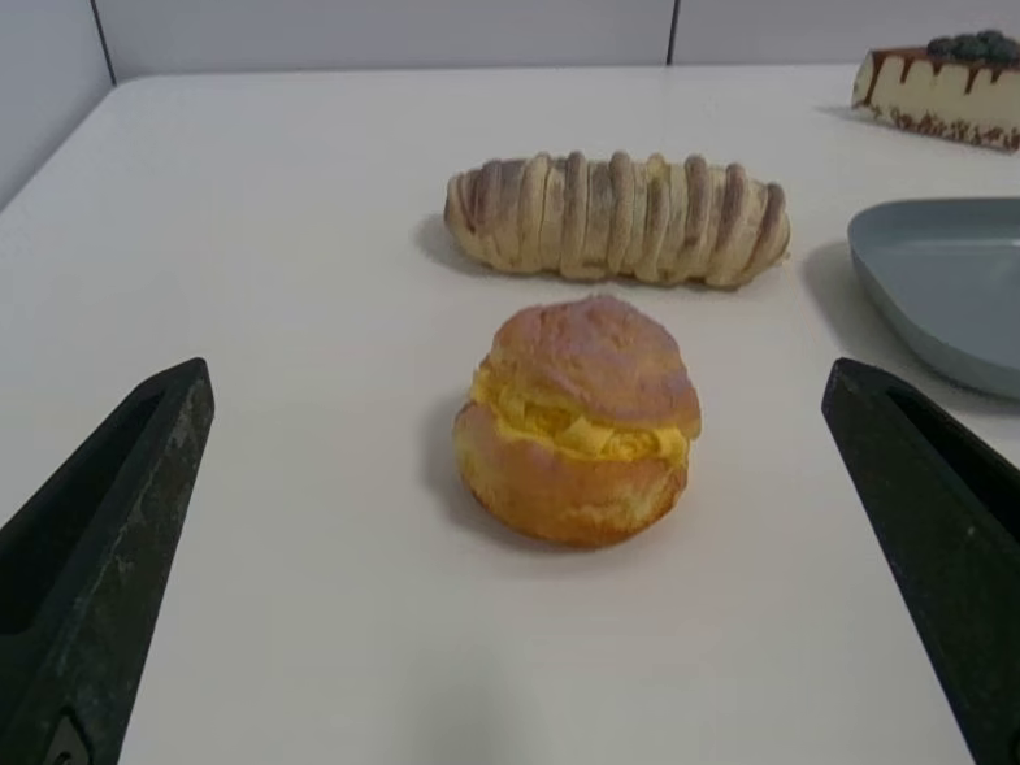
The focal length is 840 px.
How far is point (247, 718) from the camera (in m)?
0.215
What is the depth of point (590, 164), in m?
0.368
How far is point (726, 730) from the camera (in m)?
0.209
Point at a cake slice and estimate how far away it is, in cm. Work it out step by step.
Location: (949, 90)
Edges: (940, 137), (958, 37)
Span in pixels = √((958 − 940)² + (137 − 37)²) = 102 px
Physical span ≈ 5.5 cm
Depth = focal length × physical span ÷ span in pixels = 840 × 5.5 ÷ 102 = 45.3 cm
